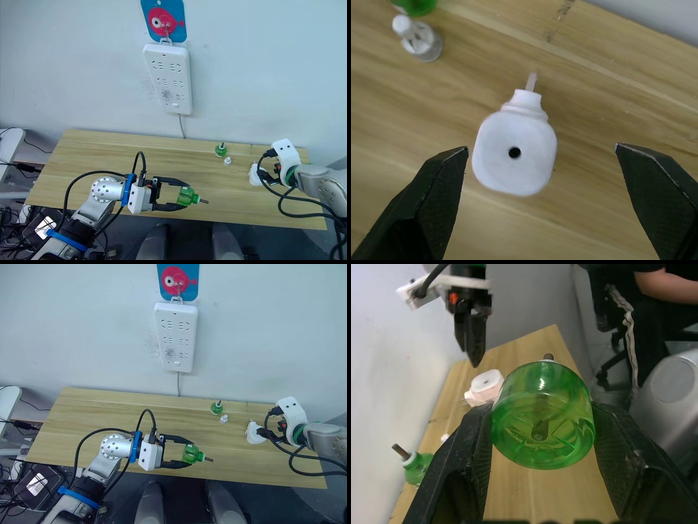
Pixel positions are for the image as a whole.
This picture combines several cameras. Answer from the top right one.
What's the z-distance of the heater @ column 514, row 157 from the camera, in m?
Approx. 0.143 meters.

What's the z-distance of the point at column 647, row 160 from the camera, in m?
Approx. 0.077 meters.

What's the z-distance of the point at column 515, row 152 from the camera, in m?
Approx. 0.144 meters.

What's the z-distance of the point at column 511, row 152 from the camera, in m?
Approx. 0.144 meters.

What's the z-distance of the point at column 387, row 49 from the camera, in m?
Approx. 0.173 meters.

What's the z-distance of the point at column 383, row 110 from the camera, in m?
Approx. 0.175 meters.

